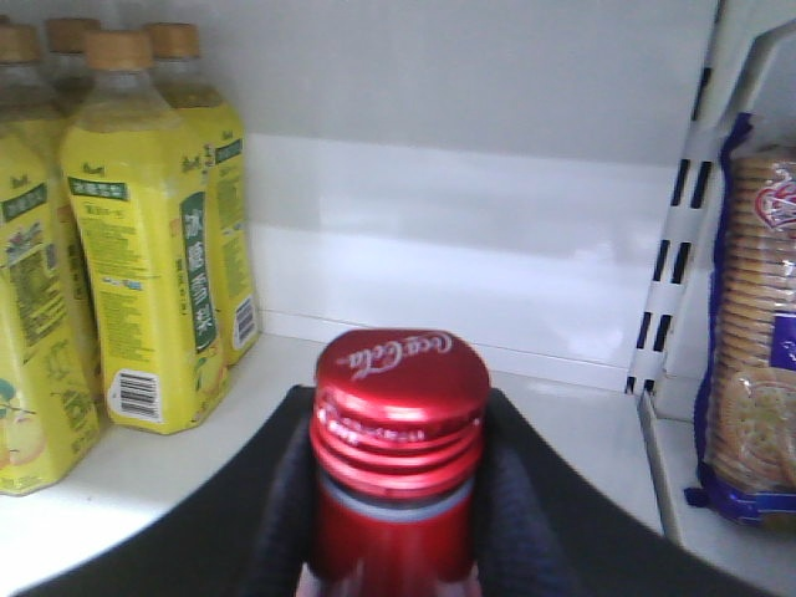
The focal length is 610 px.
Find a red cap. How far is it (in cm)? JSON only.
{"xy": [402, 392], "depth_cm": 8.7}
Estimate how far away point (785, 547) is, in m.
0.296
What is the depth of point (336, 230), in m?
0.417
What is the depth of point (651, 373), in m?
0.416
